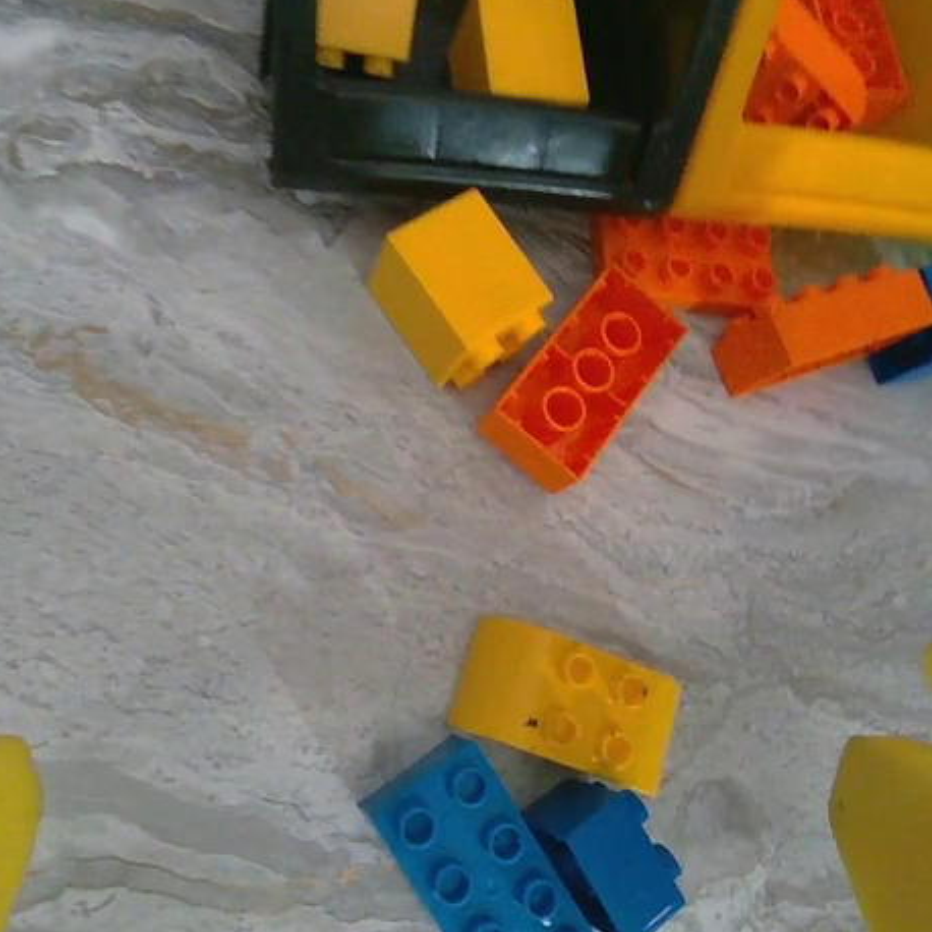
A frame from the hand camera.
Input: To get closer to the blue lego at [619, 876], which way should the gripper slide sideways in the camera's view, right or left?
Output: right
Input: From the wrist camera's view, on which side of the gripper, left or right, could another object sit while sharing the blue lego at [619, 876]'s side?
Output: right
